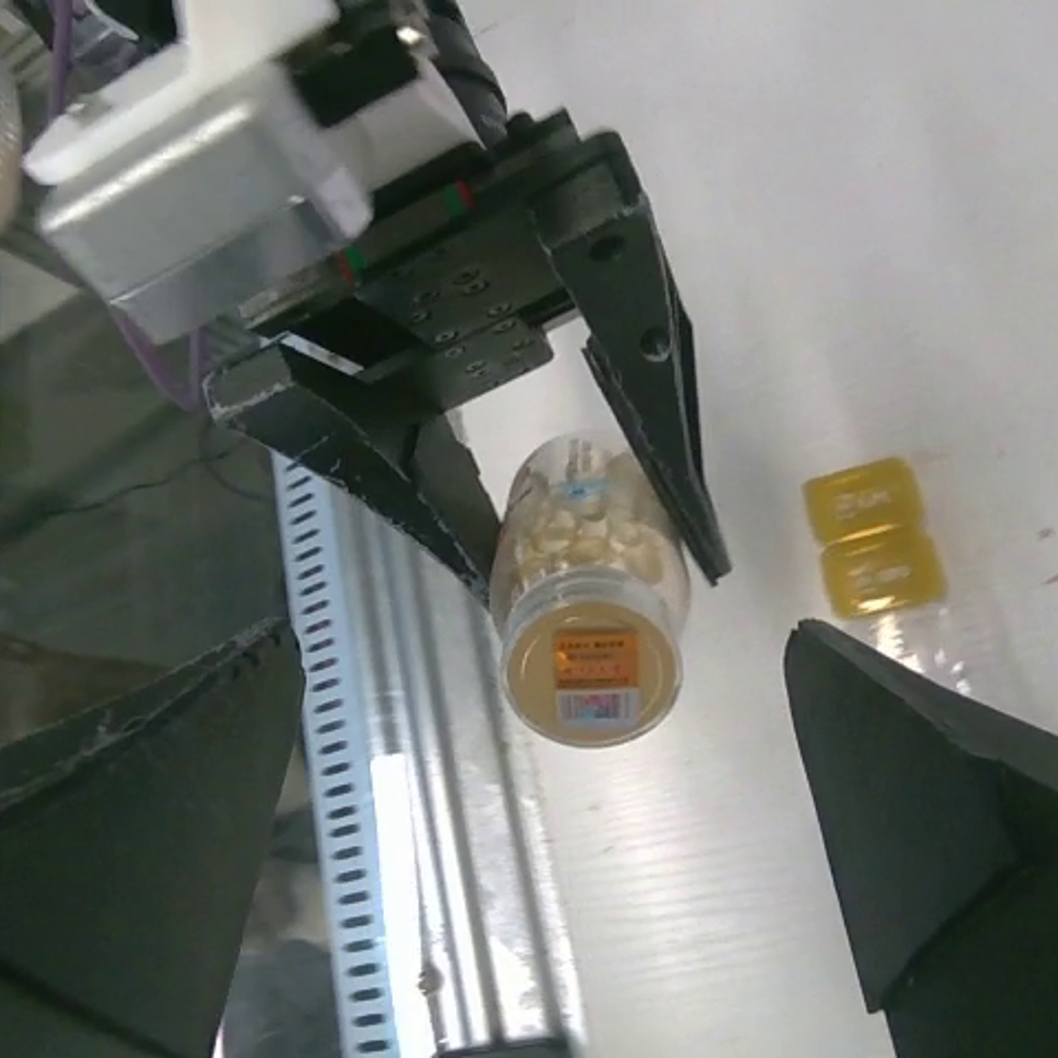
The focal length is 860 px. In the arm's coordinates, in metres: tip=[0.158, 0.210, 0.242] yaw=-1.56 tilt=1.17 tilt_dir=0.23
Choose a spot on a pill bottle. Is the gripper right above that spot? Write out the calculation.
Pill bottle: pixel (587, 571)
Going straight down, the gripper lands at: (628, 656)
Offset right in the picture ~ -0.010 m
Offset up in the picture ~ 0.019 m
Picture right, in the arm's axes = (cos(yaw), sin(yaw)) = (cos(-1.56), sin(-1.56)) = (0.011, -1.000)
Picture up, in the arm's axes = (-sin(yaw), cos(yaw)) = (1.000, 0.011)
Move = offset right * picture right + offset up * picture up = -0.010 * (0.011, -1.000) + 0.019 * (1.000, 0.011) = (0.019, 0.010) m
New position = tip + move = (0.158, 0.210) + (0.019, 0.010) = (0.177, 0.220) m
Length of the move = sqrt(0.019**2 + 0.010**2) = 0.021 m
Lined up (within 0.02 m)? 0.021 >= 0.02, so no
